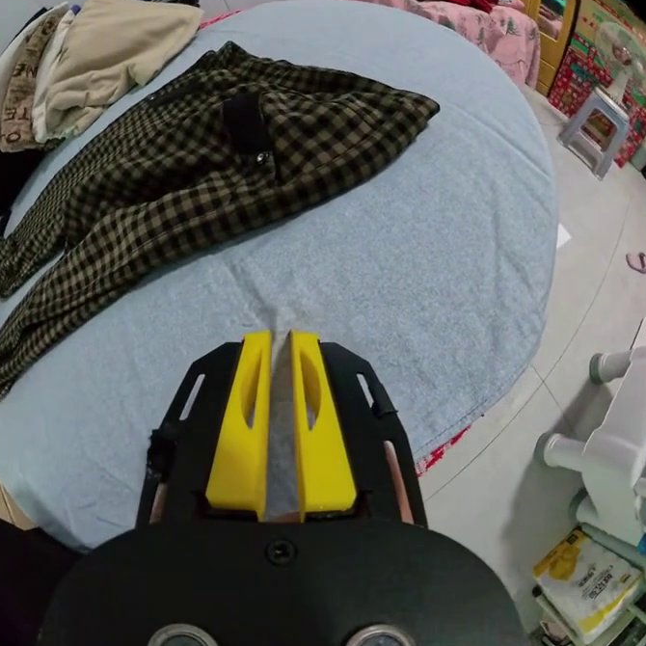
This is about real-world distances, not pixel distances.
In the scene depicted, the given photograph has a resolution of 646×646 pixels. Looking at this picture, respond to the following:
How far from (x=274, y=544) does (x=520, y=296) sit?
0.261 meters

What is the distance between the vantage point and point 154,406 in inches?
8.67

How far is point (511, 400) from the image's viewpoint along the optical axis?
0.191 meters

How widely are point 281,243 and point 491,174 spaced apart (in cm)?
24.7

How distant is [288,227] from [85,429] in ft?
1.094

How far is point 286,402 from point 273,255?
13.3cm

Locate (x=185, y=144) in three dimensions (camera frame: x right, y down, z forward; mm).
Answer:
(-176, -249, 289)

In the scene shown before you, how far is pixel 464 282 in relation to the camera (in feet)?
0.721

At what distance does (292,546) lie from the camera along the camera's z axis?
0.139ft

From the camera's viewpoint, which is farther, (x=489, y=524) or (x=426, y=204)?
(x=426, y=204)

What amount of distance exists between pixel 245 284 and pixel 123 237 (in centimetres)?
16.3

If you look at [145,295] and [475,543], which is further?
[145,295]

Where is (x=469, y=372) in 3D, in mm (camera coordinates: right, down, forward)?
(119, 38, 200)

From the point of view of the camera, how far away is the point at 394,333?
215mm

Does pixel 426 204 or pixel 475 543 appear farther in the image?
pixel 426 204

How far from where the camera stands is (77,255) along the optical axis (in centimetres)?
25.7

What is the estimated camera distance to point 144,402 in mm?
223

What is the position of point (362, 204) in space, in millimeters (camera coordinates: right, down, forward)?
(40, -114, 250)

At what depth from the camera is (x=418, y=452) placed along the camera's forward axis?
18.6 centimetres

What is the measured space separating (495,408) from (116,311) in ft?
1.302

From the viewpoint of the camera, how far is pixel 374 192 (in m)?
0.252
